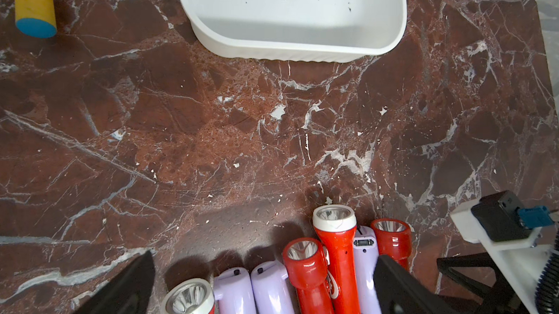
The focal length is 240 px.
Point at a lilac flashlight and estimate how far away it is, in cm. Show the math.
Location: (268, 276)
Opposite edges: (257, 308), (291, 301)
Size in the image = sqrt((291 - 257)^2 + (308 - 301)^2) = 35 px
Physical size: about 3.6 cm
Distance = focal length * physical size / size in the image = 240 * 3.6 / 35 = 24.7 cm
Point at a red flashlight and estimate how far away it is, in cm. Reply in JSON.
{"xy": [335, 221], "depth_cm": 25.2}
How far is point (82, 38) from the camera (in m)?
0.230
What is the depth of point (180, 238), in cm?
24.8
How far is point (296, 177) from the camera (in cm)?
28.9
